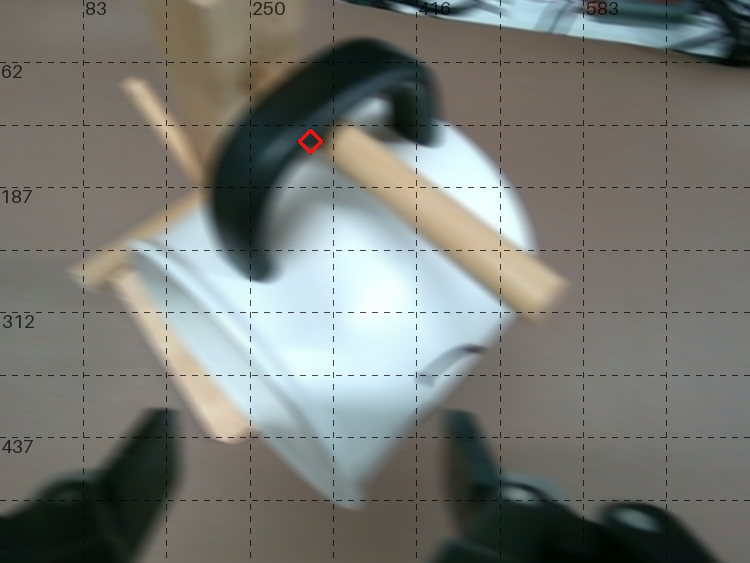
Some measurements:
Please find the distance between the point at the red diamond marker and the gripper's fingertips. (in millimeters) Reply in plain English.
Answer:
My estimate: 97 millimetres.
